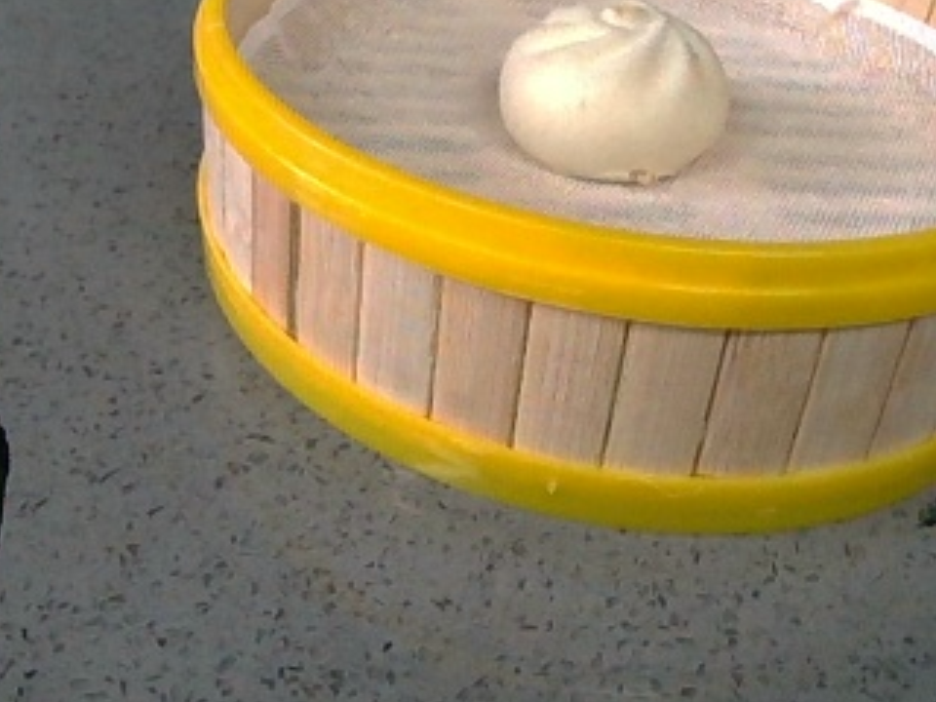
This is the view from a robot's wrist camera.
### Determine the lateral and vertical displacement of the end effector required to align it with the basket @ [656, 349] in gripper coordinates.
Go 42 mm right and 61 mm down.

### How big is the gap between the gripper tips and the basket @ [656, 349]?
Something like 117 mm.

